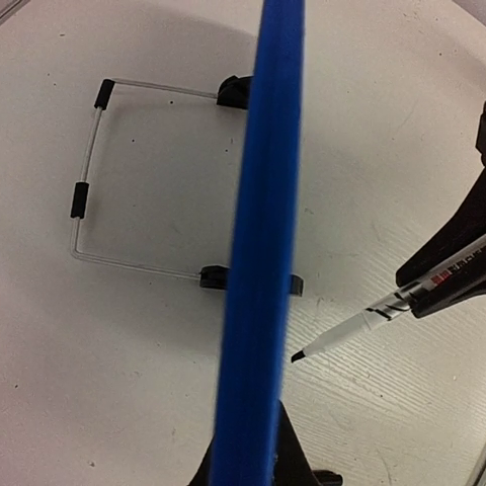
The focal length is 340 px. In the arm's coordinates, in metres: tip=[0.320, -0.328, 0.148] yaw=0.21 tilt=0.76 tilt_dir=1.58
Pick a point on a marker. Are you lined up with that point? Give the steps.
Marker: pixel (386, 309)
Where the gripper would land if lowered straight down: (222, 369)
Gap right in the picture ≈ 0.057 m
Gap up in the picture ≈ 0.032 m
Picture right, in the arm's axes = (cos(yaw), sin(yaw)) = (cos(0.21), sin(0.21)) = (0.978, 0.208)
Picture up, in the arm's axes = (-sin(yaw), cos(yaw)) = (-0.208, 0.978)
Move = gap right × picture right + gap up × picture up = 0.057 × (0.978, 0.208) + 0.032 × (-0.208, 0.978) = (0.049, 0.043) m
Goal = tip + move = (0.320, -0.328) + (0.049, 0.043) = (0.369, -0.285) m
Distance to move = √(0.049² + 0.043²) = 0.065 m
Lined up (within 0.02 m)? 0.065 ≥ 0.02, so no
